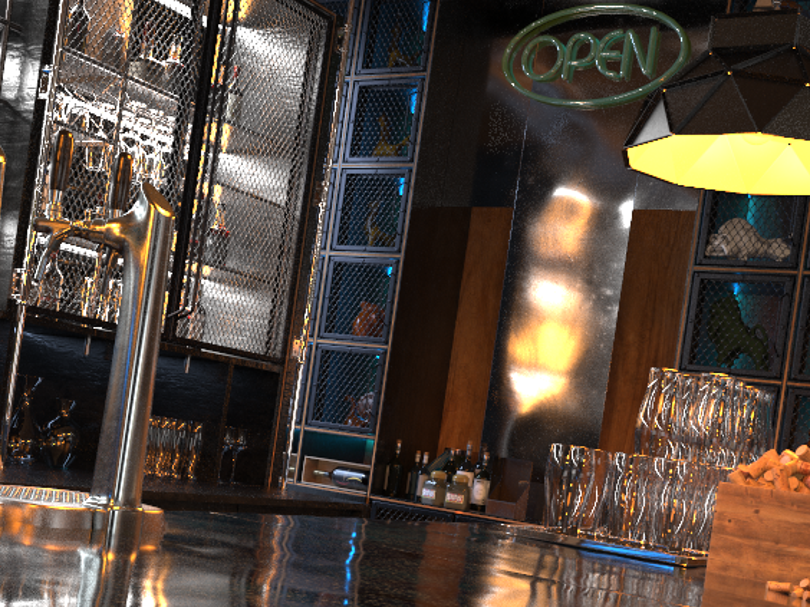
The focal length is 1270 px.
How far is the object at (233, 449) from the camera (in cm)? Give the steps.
Endpoints: (237, 427), (230, 483)
Actual size ~ 23.8 cm
Size in pixels = sqrt((237 - 230)**2 + (483 - 427)**2) = 56 px
Distance from the camera = focal length * actual size / size in pixels = 1270 * 23.8 / 56 = 539.8 cm
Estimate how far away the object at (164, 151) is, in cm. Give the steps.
Endpoints: (167, 116), (157, 187)
Actual size ~ 28.0 cm
Size in pixels = sqrt((167 - 157)**2 + (187 - 116)**2) = 72 px
Distance from the camera = focal length * actual size / size in pixels = 1270 * 28.0 / 72 = 493.9 cm
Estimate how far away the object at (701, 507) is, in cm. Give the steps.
Endpoints: (710, 465), (689, 550)
Actual size ~ 18.9 cm
Size in pixels = sqrt((710 - 689)**2 + (550 - 465)**2) = 88 px
Distance from the camera = focal length * actual size / size in pixels = 1270 * 18.9 / 88 = 272.8 cm
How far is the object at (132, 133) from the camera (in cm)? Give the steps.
Endpoints: (139, 101), (132, 170)
Actual size ~ 26.0 cm
Size in pixels = sqrt((139 - 132)**2 + (170 - 101)**2) = 69 px
Distance from the camera = focal length * actual size / size in pixels = 1270 * 26.0 / 69 = 478.6 cm
